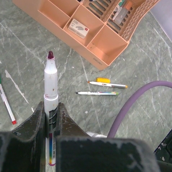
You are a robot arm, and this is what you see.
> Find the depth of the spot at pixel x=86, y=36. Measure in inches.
17.7 in.
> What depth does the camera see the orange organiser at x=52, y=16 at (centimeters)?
42.2 cm.
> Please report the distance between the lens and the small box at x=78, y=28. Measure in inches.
16.9 in.
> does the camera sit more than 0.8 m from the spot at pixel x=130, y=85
No.
